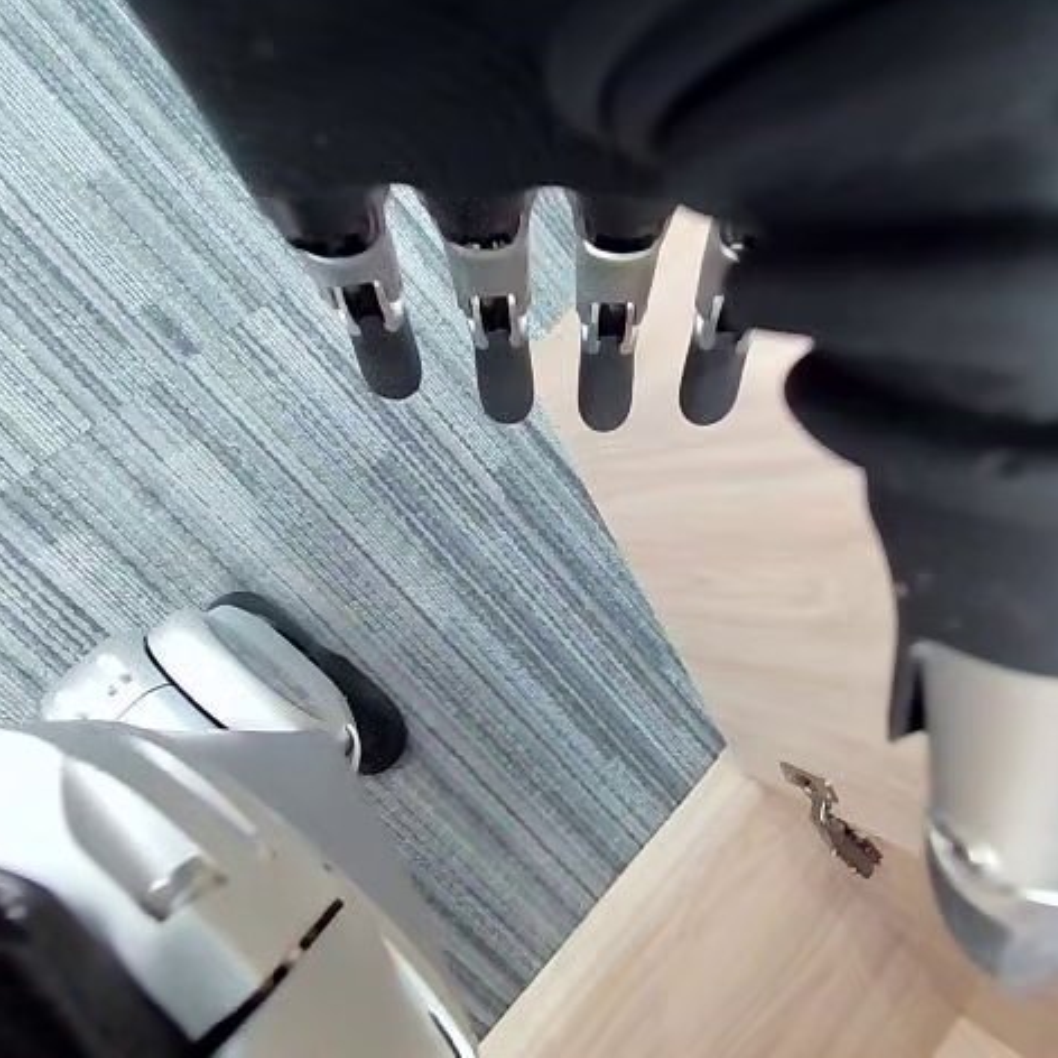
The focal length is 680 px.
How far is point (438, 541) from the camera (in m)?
0.605
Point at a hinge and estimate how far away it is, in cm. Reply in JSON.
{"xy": [830, 817], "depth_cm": 54.1}
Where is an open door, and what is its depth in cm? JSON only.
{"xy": [830, 655], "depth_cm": 41.5}
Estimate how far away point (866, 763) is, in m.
0.452
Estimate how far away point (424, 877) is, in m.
0.593
